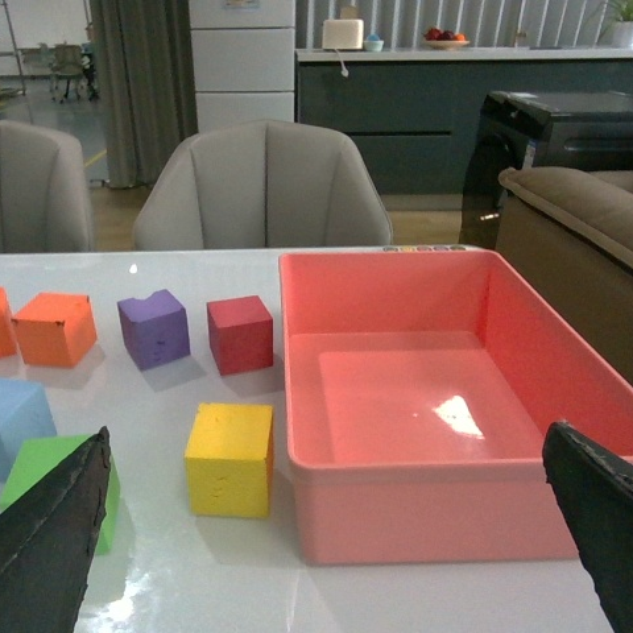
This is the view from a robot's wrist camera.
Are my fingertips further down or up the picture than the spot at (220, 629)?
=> up
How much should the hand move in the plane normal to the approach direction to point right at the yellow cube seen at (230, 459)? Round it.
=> left 3 centimeters / down 20 centimeters
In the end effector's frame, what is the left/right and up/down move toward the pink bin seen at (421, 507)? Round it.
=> right 9 centimeters / down 20 centimeters
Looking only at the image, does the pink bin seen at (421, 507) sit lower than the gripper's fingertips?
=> yes
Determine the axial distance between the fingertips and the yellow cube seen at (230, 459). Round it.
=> about 20 centimeters
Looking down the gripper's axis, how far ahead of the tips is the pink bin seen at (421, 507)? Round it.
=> about 15 centimeters
